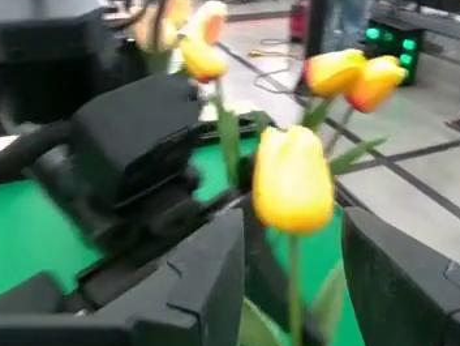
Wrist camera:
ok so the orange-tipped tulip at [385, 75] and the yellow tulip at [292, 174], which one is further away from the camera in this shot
The orange-tipped tulip, I'd say.

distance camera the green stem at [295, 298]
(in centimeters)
The camera is 20.1 centimeters from the green stem at [295, 298].

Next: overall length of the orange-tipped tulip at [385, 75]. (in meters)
Looks like 0.046 meters.

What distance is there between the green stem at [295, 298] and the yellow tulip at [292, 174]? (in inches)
approx 2.5 inches

